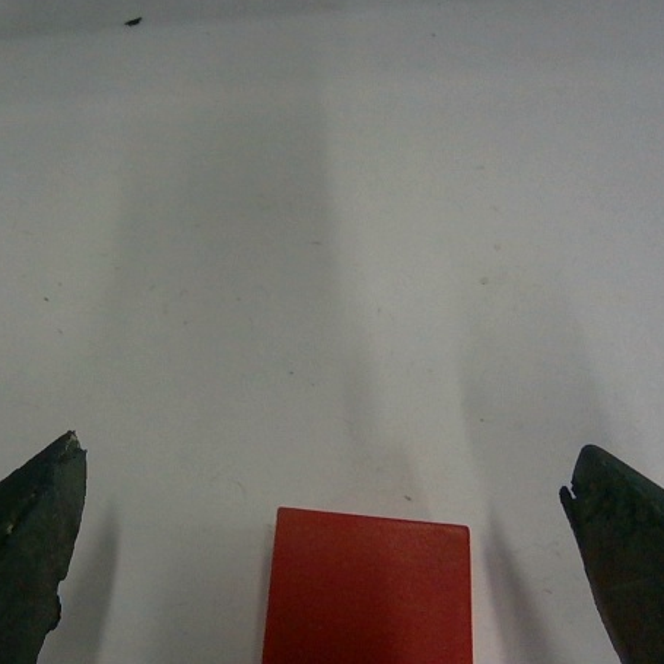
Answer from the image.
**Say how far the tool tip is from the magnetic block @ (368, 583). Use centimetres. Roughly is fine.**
2 cm.

